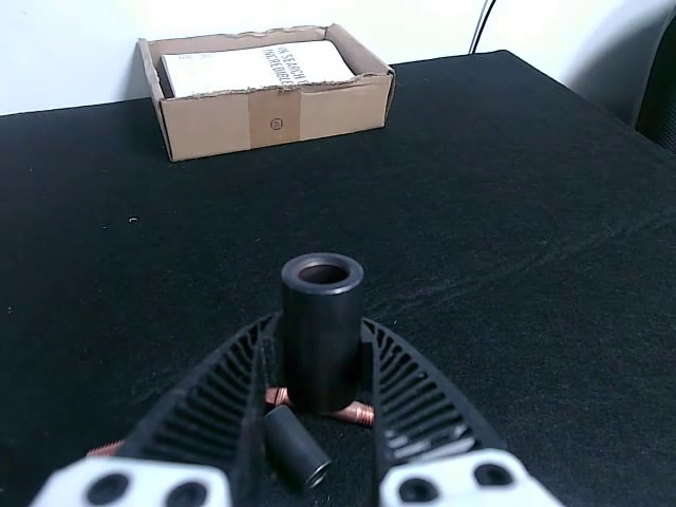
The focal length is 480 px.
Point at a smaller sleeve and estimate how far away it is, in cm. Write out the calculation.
Location: (297, 449)
Edges: (274, 463), (310, 434)
Span in pixels = √((310 - 274)² + (463 - 434)²) = 46 px
Real span ≈ 2.0 cm
Depth = focal length · real span / span in pixels = 480 · 2.0 / 46 = 20.9 cm
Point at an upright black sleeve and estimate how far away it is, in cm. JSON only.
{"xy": [322, 317], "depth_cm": 11.1}
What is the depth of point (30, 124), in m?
0.38
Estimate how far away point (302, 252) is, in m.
0.31
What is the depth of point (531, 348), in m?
0.27
